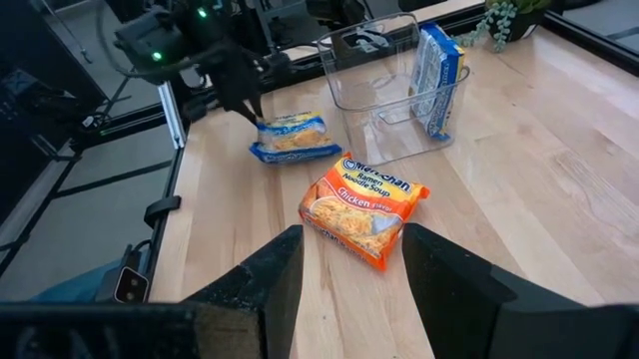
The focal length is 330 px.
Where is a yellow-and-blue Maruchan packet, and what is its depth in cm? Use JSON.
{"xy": [294, 141], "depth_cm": 48.1}
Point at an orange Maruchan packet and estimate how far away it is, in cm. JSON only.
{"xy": [357, 203], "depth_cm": 38.1}
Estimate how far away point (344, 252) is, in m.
0.376
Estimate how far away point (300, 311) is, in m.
0.341
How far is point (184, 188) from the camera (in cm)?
53.0
